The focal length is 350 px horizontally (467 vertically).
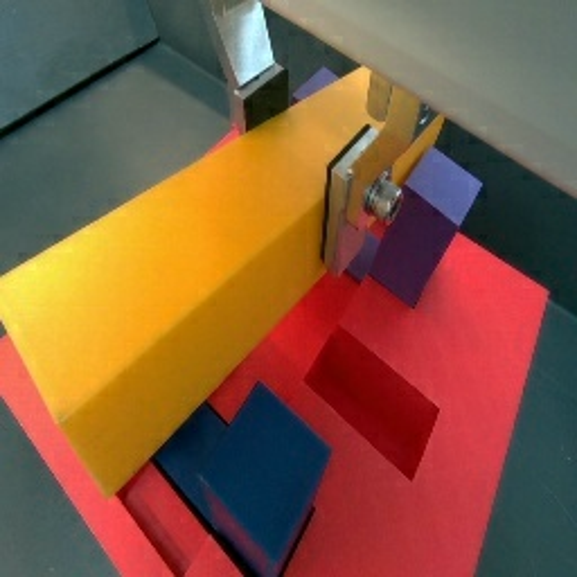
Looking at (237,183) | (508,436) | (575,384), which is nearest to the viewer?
(237,183)

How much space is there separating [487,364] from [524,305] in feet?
0.147

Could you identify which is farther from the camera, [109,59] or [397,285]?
[109,59]

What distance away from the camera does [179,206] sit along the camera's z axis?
0.104m

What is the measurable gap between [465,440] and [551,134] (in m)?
0.149

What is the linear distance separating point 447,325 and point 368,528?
9.8 centimetres

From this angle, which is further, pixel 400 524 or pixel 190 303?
pixel 400 524

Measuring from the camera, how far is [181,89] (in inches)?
15.59

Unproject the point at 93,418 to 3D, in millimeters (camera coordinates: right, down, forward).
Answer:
(-41, 21, 76)

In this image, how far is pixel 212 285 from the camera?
91 mm

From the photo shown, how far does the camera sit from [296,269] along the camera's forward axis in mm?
123

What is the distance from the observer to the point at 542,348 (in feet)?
0.857

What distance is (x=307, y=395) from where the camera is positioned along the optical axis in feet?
0.583

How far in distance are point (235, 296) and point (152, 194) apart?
3.5 centimetres

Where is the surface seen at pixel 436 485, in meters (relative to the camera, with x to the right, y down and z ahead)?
(0.070, 0.068, 0.159)

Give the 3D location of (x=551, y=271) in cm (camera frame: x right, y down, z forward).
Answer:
(21.0, -1.0, 27.2)

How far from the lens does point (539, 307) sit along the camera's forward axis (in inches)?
8.23

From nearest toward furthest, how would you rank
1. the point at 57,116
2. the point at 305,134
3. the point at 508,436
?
the point at 305,134 → the point at 508,436 → the point at 57,116

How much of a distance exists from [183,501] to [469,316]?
172 millimetres

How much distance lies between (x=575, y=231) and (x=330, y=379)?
0.645 feet

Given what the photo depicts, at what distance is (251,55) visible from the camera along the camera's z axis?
12.3cm

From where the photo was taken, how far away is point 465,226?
30.1 cm

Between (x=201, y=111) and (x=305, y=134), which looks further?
(x=201, y=111)
